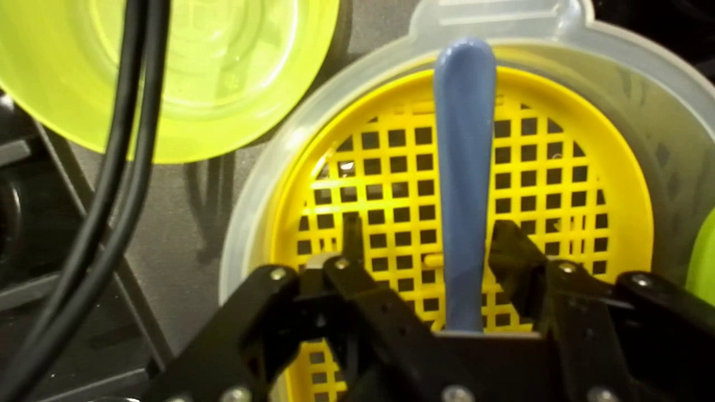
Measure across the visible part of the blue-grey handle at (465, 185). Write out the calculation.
Actual size ~ 1.6 cm
Edges: (439, 184), (489, 186)
Size in the image = sqrt((489 - 439)**2 + (186 - 184)**2) = 50 px
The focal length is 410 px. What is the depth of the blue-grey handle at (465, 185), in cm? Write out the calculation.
Depth = focal length * actual size / size in the image = 410 * 1.6 / 50 = 13.1 cm
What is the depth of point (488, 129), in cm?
12.3
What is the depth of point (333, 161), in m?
0.17
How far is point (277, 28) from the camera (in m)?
0.17
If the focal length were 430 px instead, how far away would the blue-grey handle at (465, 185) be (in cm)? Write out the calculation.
Depth = focal length * actual size / size in the image = 430 * 1.6 / 50 = 13.8 cm
